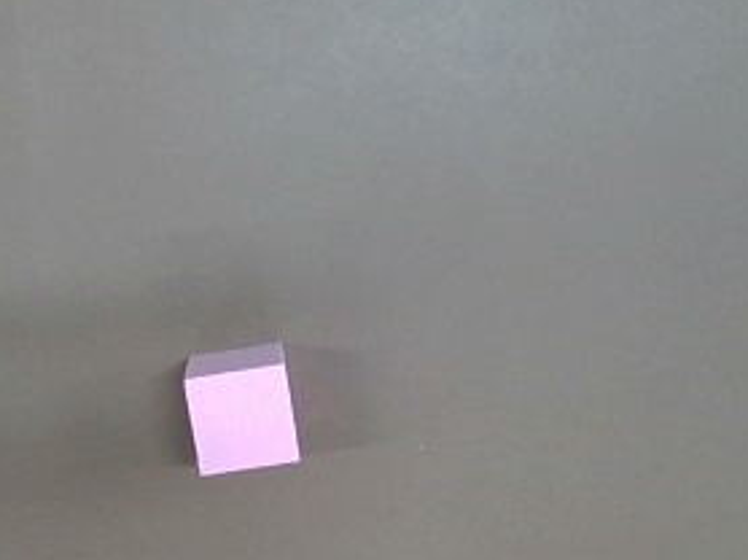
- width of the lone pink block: 6.0 centimeters
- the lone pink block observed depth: 61.0 centimeters
